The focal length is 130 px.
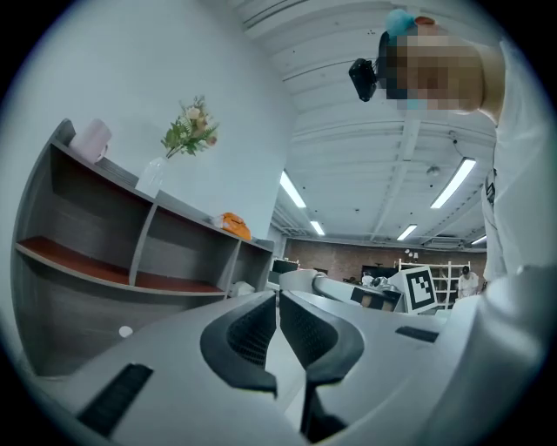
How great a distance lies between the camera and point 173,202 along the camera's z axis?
37.4 cm

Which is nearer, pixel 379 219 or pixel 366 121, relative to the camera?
pixel 366 121

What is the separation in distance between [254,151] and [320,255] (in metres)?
4.641

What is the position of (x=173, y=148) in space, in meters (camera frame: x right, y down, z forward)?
(-0.306, -0.220, 0.288)

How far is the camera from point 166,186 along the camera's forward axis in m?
0.353

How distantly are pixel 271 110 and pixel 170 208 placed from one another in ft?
3.415

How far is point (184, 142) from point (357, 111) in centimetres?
155.9

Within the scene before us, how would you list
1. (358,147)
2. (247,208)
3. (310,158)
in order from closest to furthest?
(247,208)
(358,147)
(310,158)

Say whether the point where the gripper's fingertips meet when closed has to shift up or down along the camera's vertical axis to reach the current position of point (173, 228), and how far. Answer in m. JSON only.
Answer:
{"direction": "up", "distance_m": 0.037}

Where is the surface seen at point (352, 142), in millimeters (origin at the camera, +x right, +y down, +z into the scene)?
(903, -1014, 1348)

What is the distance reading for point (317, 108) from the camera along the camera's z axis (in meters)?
1.084

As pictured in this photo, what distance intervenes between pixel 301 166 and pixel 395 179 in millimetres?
1505

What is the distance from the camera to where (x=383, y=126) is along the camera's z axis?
3.291 ft

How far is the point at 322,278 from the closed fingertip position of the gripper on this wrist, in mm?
105

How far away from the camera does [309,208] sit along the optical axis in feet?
10.924

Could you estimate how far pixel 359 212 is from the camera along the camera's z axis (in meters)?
2.858

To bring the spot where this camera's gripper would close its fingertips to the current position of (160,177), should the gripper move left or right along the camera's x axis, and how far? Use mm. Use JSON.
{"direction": "left", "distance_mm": 331}

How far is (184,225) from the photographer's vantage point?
1.389 feet

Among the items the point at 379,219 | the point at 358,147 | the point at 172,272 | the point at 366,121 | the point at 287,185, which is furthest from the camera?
the point at 379,219

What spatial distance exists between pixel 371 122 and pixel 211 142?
1606 mm

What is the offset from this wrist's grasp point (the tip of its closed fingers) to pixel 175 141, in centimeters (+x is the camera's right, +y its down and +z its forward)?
(-29.6, -28.4, 16.2)

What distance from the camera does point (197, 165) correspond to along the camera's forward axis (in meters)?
0.444

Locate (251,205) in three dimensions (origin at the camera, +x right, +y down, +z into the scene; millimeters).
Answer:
(-160, -108, 734)

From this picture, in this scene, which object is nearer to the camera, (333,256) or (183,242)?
(183,242)

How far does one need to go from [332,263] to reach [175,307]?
4827 millimetres

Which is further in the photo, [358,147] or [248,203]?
[358,147]

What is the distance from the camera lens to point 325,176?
2.089m
